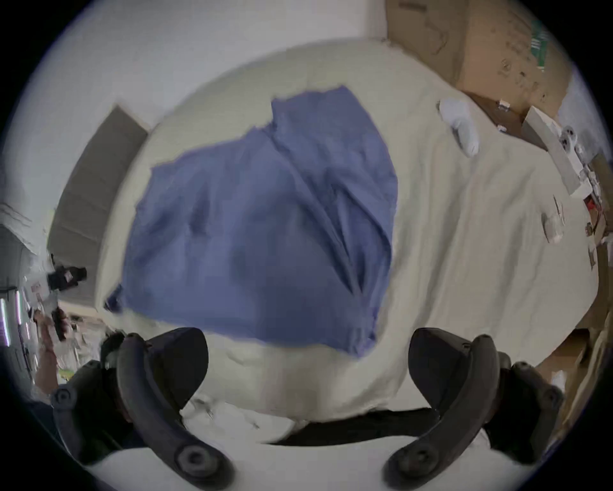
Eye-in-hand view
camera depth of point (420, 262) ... 0.178m.
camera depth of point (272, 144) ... 0.270m.
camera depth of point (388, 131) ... 0.235m.
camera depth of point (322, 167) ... 0.240m.
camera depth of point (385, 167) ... 0.220m.
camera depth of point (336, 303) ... 0.184m.
